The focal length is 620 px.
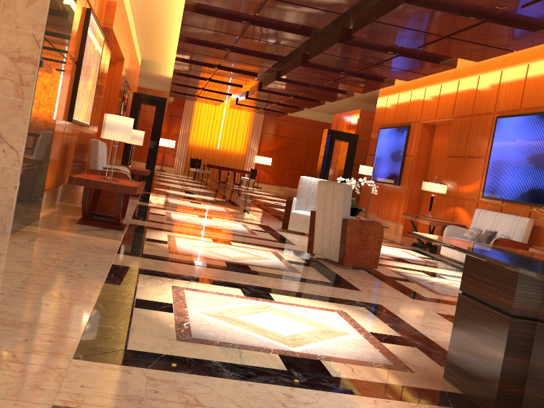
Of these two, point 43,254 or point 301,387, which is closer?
point 301,387

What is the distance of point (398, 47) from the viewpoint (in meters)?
10.5

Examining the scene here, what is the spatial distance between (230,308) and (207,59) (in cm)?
1112

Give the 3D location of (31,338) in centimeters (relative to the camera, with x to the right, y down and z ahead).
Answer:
(-113, 63, 288)

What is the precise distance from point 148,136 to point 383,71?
18.8 m

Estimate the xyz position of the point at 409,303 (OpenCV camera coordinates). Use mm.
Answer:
(1241, 897, 5748)

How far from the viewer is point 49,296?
3.66m

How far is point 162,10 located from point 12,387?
42.6 feet

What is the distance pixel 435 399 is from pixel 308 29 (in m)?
8.20

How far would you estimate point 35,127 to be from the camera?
560 centimetres

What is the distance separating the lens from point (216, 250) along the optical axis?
6.80 meters

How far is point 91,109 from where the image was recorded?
9.56 m

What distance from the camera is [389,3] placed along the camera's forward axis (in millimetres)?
8186

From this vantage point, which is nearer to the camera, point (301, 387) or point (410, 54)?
point (301, 387)

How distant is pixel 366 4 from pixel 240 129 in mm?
19168

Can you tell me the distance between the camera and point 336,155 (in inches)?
900

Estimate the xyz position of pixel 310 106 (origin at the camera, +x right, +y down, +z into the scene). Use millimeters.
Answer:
(1290, -3253, 20596)

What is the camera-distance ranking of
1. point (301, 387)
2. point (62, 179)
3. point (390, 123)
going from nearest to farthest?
1. point (301, 387)
2. point (62, 179)
3. point (390, 123)

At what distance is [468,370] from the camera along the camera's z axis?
3.31m

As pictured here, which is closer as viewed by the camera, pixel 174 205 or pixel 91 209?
pixel 91 209

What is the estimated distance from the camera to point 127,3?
13.4 m

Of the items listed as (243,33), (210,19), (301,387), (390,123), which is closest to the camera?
(301,387)

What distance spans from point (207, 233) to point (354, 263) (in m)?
2.04
